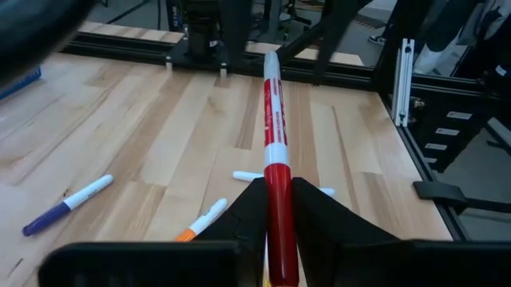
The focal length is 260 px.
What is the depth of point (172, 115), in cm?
39.8
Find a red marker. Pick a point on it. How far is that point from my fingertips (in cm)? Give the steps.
Where the fingertips would meet: at (281, 191), depth: about 11.0 cm
Red marker: at (283, 254), depth: about 8.6 cm
Ahead = object depth - fingertip depth = 8.6 - 11.0 = -2.4 cm
Right of the fingertips: about -0.1 cm
Down from the fingertips: about 1.7 cm
Straight-line distance = sqrt(ahead^2 + right^2 + down^2) = sqrt((-2.4)^2 + (-0.1)^2 + 1.7^2) = 2.9 cm
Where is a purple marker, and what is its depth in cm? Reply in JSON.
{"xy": [72, 202], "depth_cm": 25.8}
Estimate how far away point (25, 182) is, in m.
0.282
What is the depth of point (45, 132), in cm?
34.4
